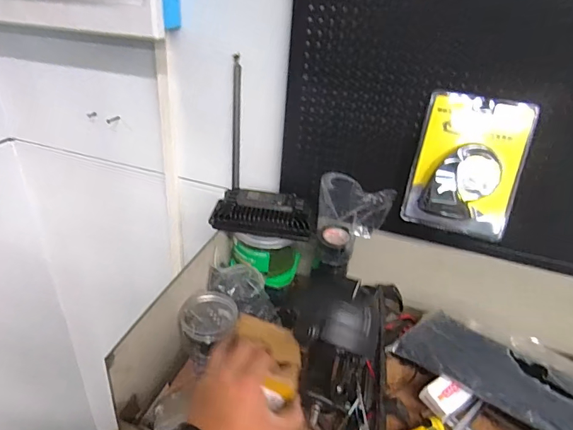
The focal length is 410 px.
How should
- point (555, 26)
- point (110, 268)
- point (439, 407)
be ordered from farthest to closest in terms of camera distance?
point (110, 268)
point (439, 407)
point (555, 26)

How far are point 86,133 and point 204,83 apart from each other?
448mm

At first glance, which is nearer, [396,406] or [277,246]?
[396,406]

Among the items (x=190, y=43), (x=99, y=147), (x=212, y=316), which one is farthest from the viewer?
(x=99, y=147)

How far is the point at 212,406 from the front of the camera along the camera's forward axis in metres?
0.42

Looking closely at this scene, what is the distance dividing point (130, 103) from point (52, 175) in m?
0.28

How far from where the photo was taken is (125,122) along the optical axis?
3.357 ft

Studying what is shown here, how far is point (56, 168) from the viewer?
1032 millimetres

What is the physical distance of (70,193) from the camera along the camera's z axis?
1075 millimetres

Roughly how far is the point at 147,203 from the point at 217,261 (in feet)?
1.80

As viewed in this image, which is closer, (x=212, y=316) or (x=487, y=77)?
(x=487, y=77)

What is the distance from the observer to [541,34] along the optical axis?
0.53 m

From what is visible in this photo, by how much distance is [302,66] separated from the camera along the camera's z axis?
63.2 cm

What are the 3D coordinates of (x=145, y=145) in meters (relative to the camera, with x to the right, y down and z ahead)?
(-0.372, -0.182, 1.070)

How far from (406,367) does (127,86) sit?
0.86 meters

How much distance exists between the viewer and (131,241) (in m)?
1.18

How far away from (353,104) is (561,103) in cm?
44.6

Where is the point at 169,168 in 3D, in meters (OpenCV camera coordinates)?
(-0.234, -0.094, 0.816)

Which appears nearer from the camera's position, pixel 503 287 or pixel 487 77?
pixel 487 77

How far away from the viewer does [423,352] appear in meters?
0.60

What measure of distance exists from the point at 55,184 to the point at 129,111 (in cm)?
27.9

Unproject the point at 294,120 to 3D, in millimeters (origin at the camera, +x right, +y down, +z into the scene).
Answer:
(11, -155, 675)

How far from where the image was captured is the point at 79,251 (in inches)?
45.48
